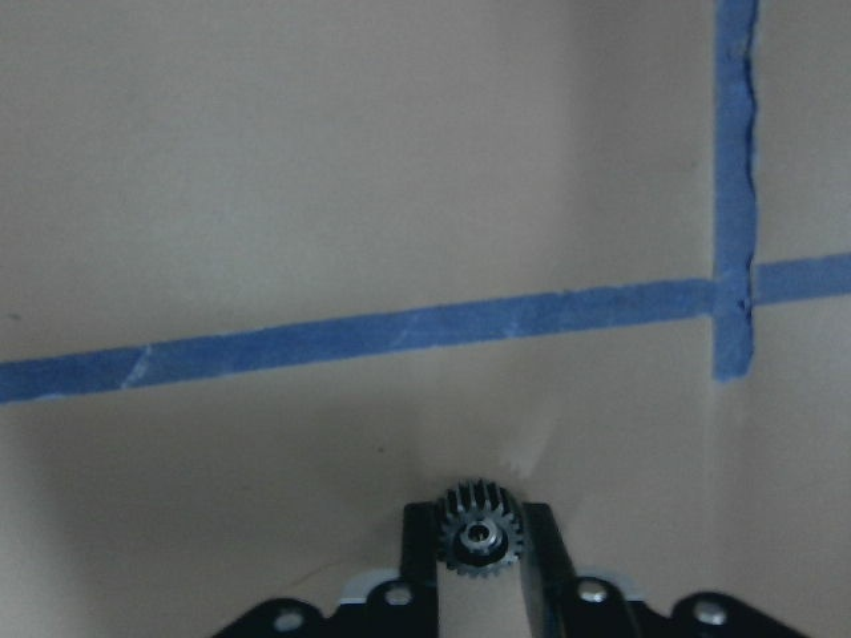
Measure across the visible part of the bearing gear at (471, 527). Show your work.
Physical span ≈ 1.9 cm
Opposite edges: (441, 529), (522, 526)
Span in the image = sqrt((522 - 441)^2 + (529 - 526)^2) = 81 px
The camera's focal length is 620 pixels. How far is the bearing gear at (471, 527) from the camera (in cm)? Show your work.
Distance from the camera = focal length * physical span / span in the image = 620 * 1.9 / 81 = 14.5 cm
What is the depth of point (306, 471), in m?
0.152
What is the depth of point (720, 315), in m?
0.146
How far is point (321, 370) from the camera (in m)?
0.146
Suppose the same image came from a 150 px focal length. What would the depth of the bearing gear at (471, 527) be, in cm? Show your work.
Distance from the camera = focal length * physical span / span in the image = 150 * 1.9 / 81 = 3.5 cm
